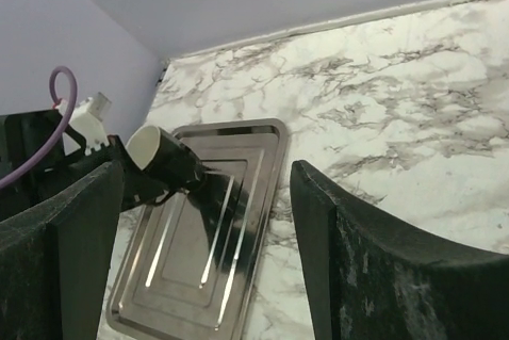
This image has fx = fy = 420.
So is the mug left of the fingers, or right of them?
Left.
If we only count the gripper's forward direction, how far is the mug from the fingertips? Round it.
0.26 m.
